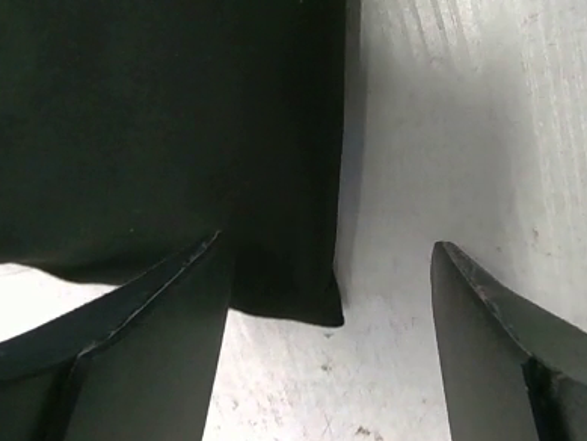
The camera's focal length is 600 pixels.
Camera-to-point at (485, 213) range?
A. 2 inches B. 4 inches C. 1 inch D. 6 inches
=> D
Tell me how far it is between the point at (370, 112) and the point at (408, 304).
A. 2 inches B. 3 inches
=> A
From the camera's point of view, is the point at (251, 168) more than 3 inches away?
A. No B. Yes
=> B
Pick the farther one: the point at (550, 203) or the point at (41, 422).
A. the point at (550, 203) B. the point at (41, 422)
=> A
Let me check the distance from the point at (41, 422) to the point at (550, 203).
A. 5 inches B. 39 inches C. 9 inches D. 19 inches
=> A
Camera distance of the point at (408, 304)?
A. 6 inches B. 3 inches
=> A
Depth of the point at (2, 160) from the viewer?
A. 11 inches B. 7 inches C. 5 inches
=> B
